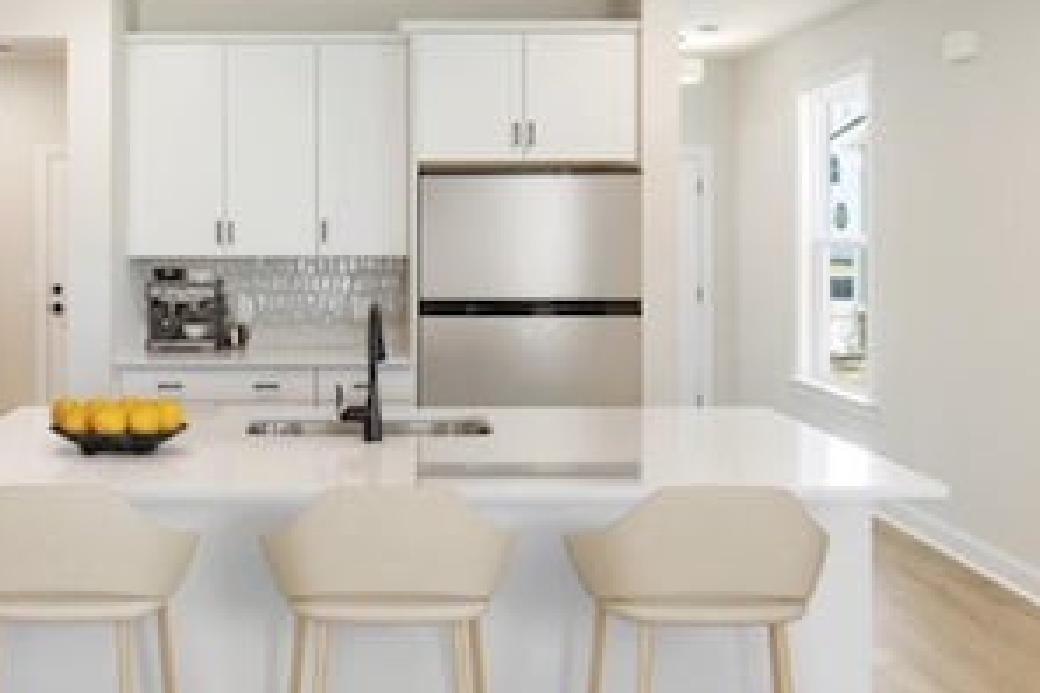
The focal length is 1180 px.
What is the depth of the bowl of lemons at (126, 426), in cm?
298.4
